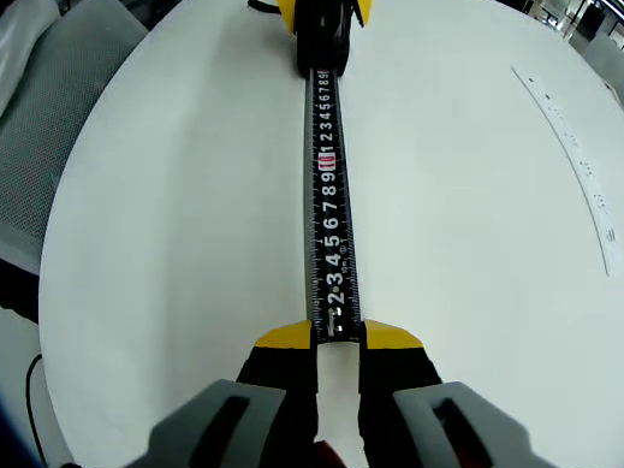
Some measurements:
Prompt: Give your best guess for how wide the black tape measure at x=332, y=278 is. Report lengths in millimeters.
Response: I'd estimate 23mm.

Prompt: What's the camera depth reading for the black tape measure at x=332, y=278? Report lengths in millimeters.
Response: Looks like 121mm.

